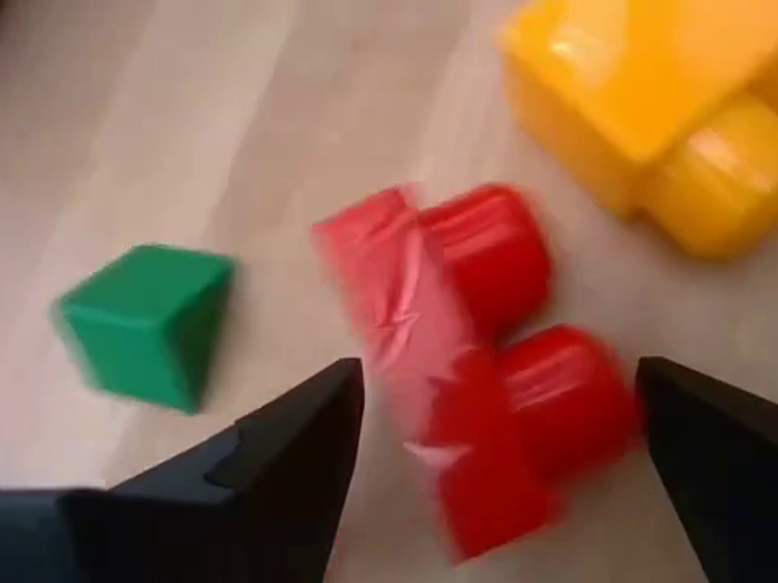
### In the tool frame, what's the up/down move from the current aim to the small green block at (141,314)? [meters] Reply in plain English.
Viewed through the wrist-mounted camera, the small green block at (141,314) is displaced vertically from the gripper's boresight by 0.013m up.

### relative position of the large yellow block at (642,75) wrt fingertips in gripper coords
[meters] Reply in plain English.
My fingers reach the large yellow block at (642,75) once I move 0.023m right, 0.060m up and 0.002m back.

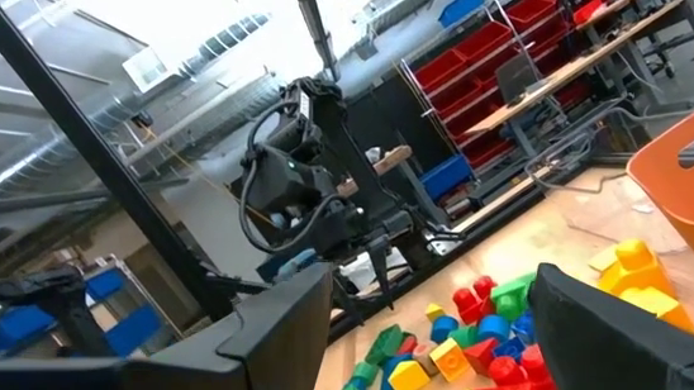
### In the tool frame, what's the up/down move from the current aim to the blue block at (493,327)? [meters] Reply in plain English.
Viewed through the wrist-mounted camera, the blue block at (493,327) is displaced vertically from the gripper's boresight by 0.232m down.

